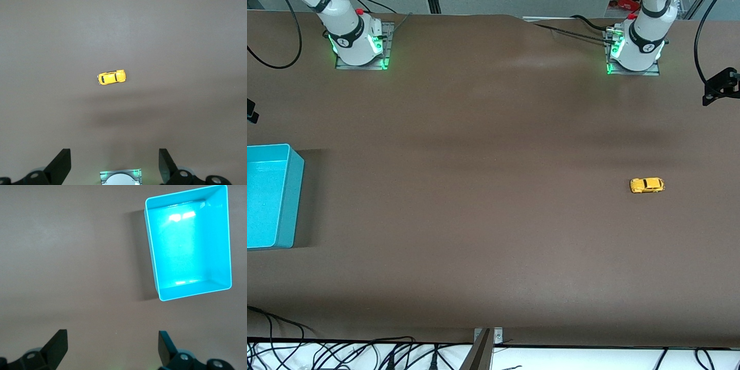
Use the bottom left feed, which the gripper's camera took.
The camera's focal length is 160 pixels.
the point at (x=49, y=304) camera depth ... 24.3 in
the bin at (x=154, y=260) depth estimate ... 20.3 in
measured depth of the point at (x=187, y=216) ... 21.9 in
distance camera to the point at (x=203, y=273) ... 23.6 in
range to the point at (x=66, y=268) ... 23.3 in
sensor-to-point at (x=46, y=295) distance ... 24.0 in
